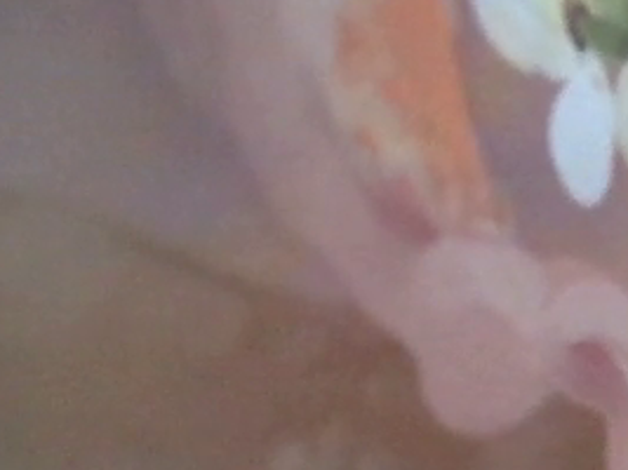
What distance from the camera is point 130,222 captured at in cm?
4.5

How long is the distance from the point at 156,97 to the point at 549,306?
1.06 inches

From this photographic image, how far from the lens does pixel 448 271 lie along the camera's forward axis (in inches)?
2.08

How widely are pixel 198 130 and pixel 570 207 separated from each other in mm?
25

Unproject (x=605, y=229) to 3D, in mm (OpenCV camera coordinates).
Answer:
(19, 0, 60)

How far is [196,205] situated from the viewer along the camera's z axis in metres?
0.046

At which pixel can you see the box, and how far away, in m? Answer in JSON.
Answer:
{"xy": [255, 254], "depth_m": 0.048}

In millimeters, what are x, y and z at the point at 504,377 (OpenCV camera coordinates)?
(11, 8, 54)

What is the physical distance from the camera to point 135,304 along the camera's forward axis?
0.045 m

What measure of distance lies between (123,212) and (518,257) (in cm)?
2.4

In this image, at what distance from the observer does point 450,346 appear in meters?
0.052

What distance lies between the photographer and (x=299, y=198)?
1.91 inches

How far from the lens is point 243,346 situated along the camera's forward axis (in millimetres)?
47

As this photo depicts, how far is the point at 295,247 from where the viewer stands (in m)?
0.048
